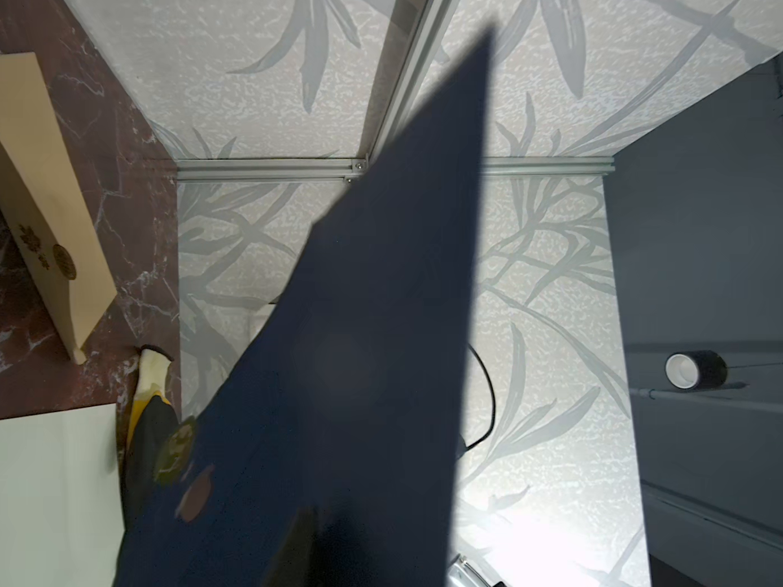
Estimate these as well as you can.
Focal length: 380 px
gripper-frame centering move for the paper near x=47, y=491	Left by 24 centimetres, down by 17 centimetres
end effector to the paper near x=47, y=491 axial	15 centimetres
